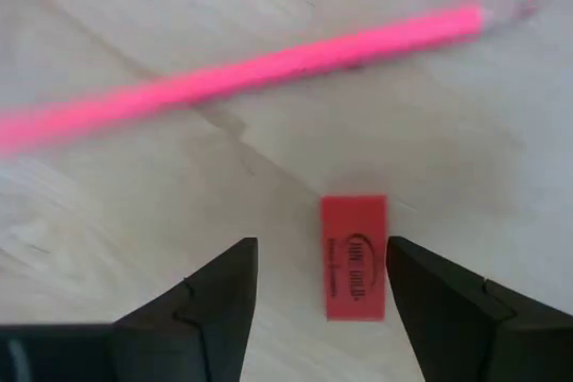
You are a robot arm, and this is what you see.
Question: To reach the pink pencil at (225,73) starting at the red eraser at (353,258), which would be the wrong way to move in the image, left or right?
Answer: Right.

Question: Which way should the wrist shift in the image, left or right, to go from hovering above the red eraser at (353,258) to hovering above the pink pencil at (225,73)?
Answer: Left.

